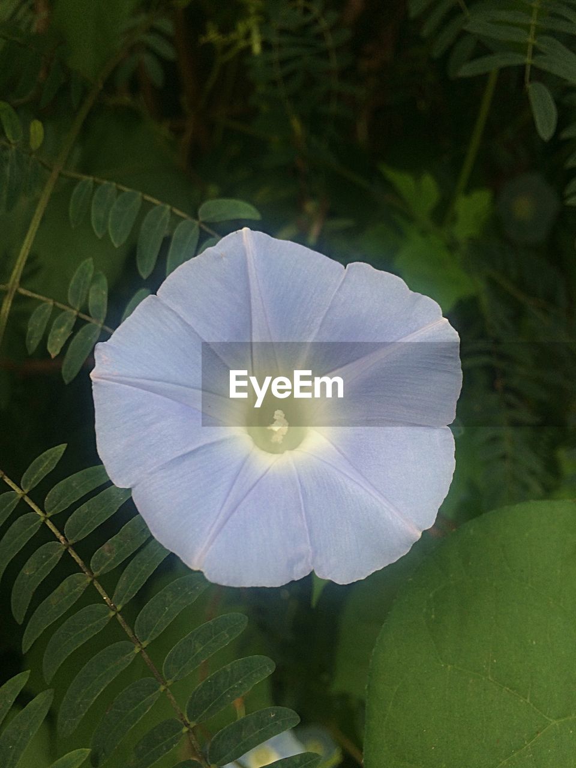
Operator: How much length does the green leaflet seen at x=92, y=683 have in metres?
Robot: 0.021m
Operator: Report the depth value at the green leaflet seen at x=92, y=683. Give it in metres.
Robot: 0.203m
